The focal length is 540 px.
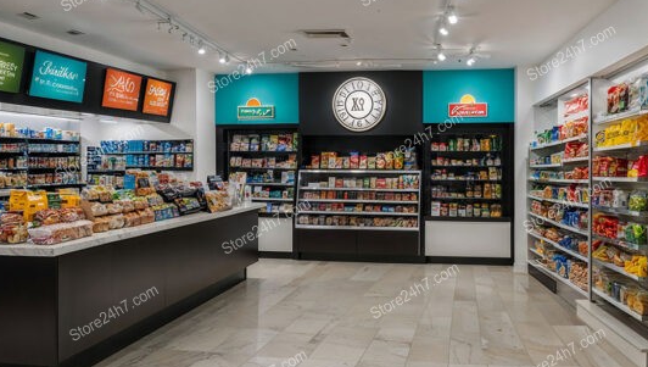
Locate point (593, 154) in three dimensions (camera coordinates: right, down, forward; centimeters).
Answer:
(300, -32, 595)

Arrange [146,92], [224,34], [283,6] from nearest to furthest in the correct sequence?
[283,6] → [224,34] → [146,92]

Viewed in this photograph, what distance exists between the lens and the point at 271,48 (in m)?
7.75

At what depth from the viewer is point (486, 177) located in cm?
914

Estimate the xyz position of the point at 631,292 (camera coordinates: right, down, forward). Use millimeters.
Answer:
(2825, 996, 4903)

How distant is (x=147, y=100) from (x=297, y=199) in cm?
298

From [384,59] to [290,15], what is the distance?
2683mm

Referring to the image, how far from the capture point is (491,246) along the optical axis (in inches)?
355

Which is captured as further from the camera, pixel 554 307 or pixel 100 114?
pixel 100 114

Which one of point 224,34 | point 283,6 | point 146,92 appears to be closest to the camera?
point 283,6

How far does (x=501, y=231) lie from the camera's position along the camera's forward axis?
29.4 feet

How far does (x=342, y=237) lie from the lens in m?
9.38

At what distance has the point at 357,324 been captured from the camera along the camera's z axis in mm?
5464

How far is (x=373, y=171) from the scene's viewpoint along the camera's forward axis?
9.32m

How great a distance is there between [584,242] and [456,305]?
1.65m

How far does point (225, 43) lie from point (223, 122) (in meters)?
2.60

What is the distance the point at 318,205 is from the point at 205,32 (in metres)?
3.84

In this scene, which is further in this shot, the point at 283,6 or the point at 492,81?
the point at 492,81

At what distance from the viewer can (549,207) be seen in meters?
7.65

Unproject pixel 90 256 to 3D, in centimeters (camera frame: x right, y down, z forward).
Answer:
(-177, 56, 412)

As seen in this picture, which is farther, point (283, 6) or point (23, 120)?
point (23, 120)

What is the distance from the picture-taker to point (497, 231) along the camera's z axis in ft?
29.4

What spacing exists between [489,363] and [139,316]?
301 cm
